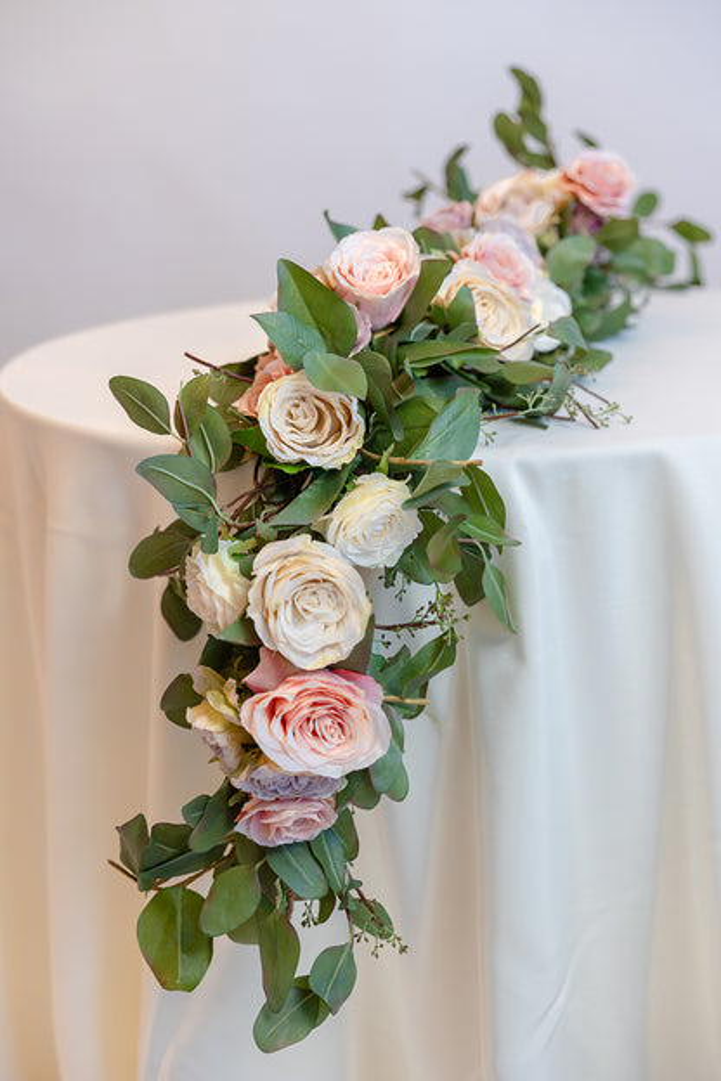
Q: Judging by the image, how wide do you think the white rose at pixel (307, 601) is in cm? No need to be exact.
A: 8 centimeters
Q: Looking at this photo, what's the depth of the pink rose at pixel (319, 723) in cm? No need to be exact.
A: 112 centimeters
Q: Quick check: width of the green leaf at pixel (175, 938) in cm? No need to be exact.
A: 4 centimeters
Q: What is the depth value of the white rose at pixel (307, 601) in cm? No need to be exact.
A: 112 centimeters
Q: Any idea how wide the pink rose at pixel (319, 723) is in cm? No need to be exact.
A: 9 centimeters
Q: How far does the floral garland at pixel (354, 520) lie from the point of view of this shot in cm? No need to be exact.
A: 114 centimeters
Q: teleop here, will the floral garland at pixel (354, 520) fit between the pads at 20 centimeters open?
A: Nope
Q: Longest side of the green leaf at pixel (175, 938) — how long in cm? No need to be exact.
A: 7 centimeters
